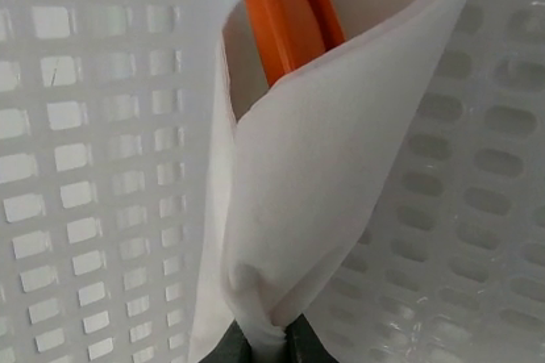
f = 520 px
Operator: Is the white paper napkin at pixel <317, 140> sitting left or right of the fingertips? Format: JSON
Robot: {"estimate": "right"}
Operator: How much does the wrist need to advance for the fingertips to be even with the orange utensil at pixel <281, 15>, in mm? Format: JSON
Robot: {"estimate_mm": 19}
